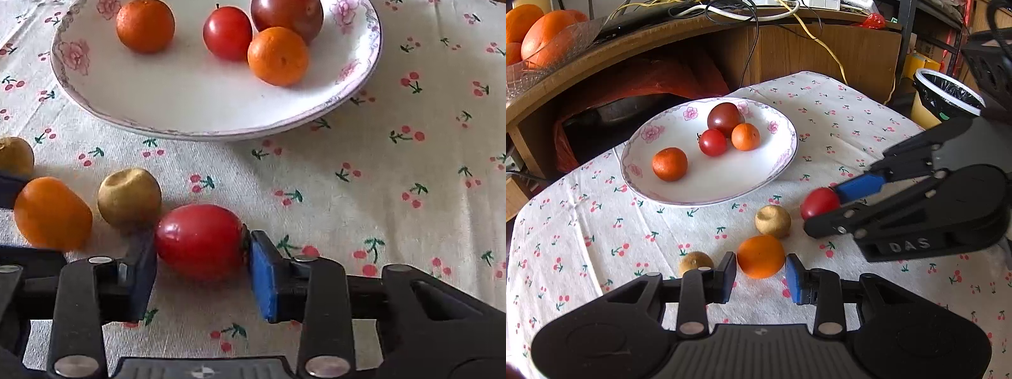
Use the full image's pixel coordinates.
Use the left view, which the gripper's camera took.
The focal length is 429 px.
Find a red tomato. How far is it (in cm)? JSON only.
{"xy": [199, 242], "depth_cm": 13.6}
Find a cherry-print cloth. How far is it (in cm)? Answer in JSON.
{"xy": [492, 170], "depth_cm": 17.6}
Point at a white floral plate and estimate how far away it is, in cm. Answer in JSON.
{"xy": [353, 87], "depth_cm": 17.7}
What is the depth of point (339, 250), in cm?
16.2
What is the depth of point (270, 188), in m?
0.188
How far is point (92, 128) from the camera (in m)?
0.224
